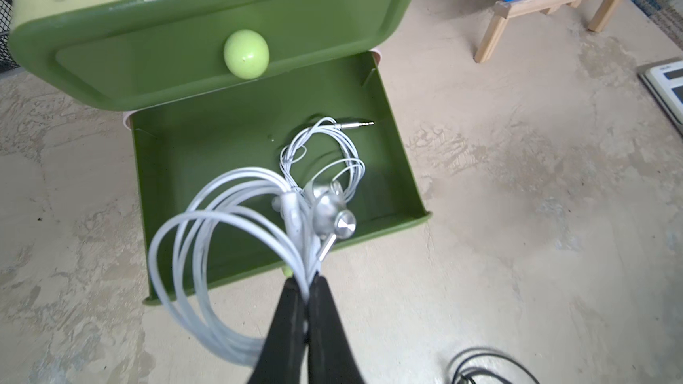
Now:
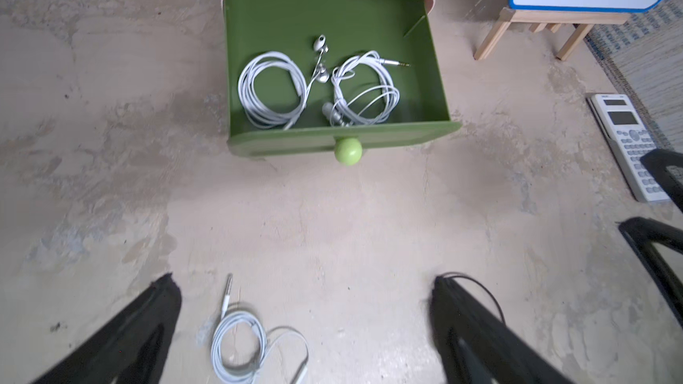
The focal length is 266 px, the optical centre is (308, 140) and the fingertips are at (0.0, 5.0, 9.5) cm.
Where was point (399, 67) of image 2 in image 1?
[360, 127]
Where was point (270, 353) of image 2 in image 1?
out of view
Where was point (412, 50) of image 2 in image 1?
[372, 104]
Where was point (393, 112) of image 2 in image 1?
[359, 185]
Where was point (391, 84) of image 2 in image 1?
[354, 152]
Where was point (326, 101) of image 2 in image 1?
[274, 195]
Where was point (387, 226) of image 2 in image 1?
[386, 301]
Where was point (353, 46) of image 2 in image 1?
[304, 114]
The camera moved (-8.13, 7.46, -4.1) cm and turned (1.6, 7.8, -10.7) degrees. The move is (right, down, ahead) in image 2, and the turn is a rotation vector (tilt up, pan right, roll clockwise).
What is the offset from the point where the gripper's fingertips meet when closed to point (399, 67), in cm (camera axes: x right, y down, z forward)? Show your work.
Same point in image 1: (360, 127)
Lens distortion: small
With the camera's turn undone = (360, 127) rotated by (-1.6, -7.8, 10.7) degrees = (324, 141)
Disparity in x = 324 - 399 = -75 px
Pixels from centre = 324 - 308 = 16 px
Depth = (focal length × move right - pixels from centre × move ahead) / disparity = (266 × (-8.13) - 16 × (-4.1)) / (-75) = (-2162.58 - (-65.6)) / (-75) = -2096.98 / (-75) = 28.0 cm
Right of the camera ≈ 9.6 cm
Down from the camera ≈ -7.2 cm
From the fingertips = (right, down, depth) - fingertips = (9.6, -7.2, 28.0) - (0.0, 5.0, 9.5) = (9.6, -12.2, 18.5) cm
Is that point where the fingertips would close? no
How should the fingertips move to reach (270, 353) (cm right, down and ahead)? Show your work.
Same point in image 1: out of view, so can't triangulate
Estimated depth ≈ 24.8 cm
Right of the camera ≈ -3.4 cm
Down from the camera ≈ 18.7 cm
From the fingertips = (right, down, depth) - fingertips = (-3.4, 18.7, 24.8) - (0.0, 5.0, 9.5) = (-3.4, 13.7, 15.3) cm
Is that point where the fingertips would close? no
